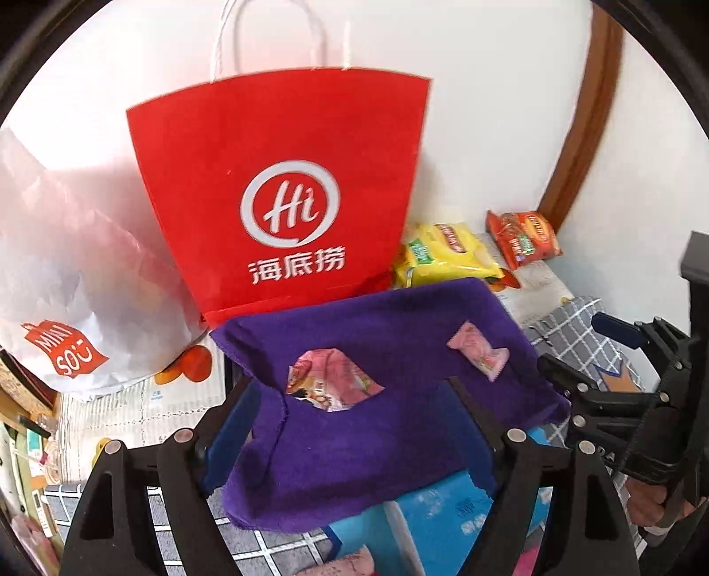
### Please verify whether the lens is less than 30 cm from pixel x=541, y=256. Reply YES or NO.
NO

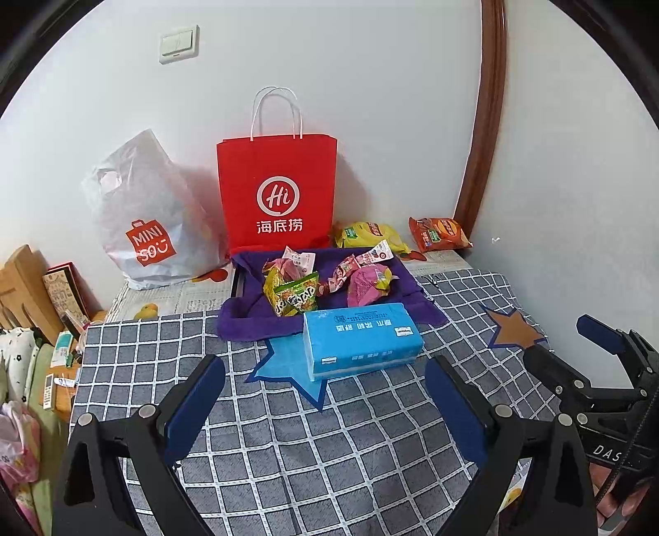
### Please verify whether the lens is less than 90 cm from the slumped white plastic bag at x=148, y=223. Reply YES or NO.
YES

